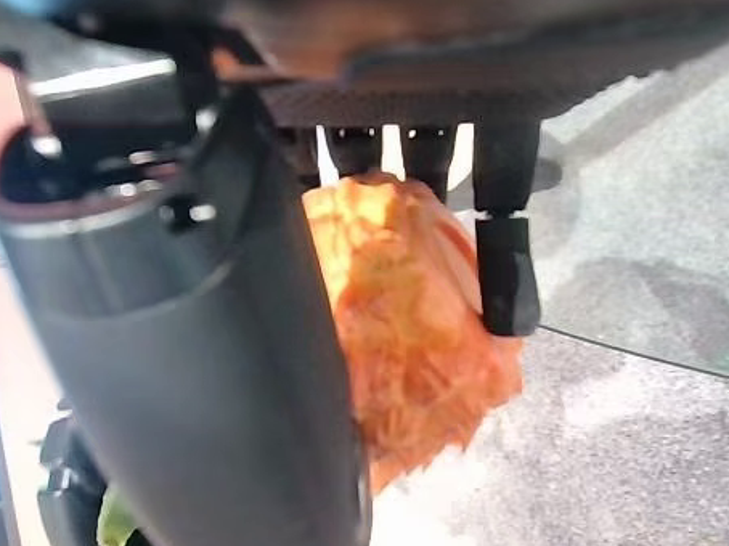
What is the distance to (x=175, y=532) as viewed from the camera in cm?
7.0

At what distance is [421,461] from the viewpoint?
0.12 metres

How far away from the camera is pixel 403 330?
0.380ft

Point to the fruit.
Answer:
[403, 326]

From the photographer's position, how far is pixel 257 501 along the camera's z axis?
0.07m

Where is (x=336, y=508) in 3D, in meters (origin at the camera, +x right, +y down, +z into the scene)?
(-0.004, 0.036, 0.076)

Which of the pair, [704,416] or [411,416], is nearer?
[411,416]

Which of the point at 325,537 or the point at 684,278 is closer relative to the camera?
the point at 325,537

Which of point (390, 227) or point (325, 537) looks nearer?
point (325, 537)

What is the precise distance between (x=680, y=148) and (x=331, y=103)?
0.60 metres

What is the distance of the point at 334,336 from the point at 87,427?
0.03 meters

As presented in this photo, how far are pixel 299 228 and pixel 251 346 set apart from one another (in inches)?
0.61

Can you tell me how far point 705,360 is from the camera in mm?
558

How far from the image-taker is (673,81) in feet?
1.75

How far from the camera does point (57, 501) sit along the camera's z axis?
0.17 metres

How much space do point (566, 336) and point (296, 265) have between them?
70.5 centimetres

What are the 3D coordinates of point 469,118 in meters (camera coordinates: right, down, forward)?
(0.018, -0.026, 0.082)

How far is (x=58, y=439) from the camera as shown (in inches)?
7.15
